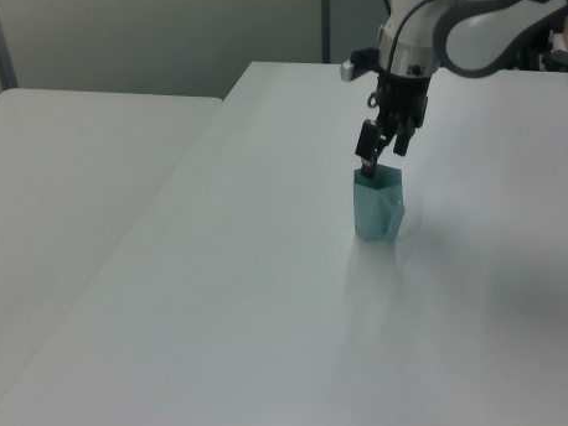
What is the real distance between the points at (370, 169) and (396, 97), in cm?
12.3
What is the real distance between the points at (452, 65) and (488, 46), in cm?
5.1
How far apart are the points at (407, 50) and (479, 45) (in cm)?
14.4
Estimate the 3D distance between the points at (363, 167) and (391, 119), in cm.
8.8
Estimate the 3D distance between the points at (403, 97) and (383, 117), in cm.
4.4
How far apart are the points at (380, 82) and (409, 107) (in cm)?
5.7
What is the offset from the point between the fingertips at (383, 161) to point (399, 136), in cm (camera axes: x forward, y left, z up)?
0.9, -2.8, 4.2
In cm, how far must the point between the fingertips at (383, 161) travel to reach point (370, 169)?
5.5
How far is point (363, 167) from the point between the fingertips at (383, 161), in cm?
5.7
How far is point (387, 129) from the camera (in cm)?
115.0
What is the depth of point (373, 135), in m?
1.125
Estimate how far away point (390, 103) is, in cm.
111.9
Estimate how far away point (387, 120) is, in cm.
113.4
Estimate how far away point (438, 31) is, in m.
0.957
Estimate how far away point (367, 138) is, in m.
1.134
